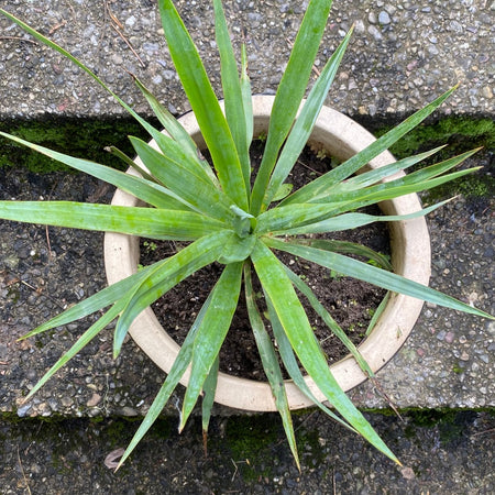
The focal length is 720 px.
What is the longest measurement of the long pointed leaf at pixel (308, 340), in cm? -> It's 24.1 cm long.
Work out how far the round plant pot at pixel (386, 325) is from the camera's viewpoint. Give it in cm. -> 89.4 cm from the camera.
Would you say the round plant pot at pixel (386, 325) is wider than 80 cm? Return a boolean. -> False
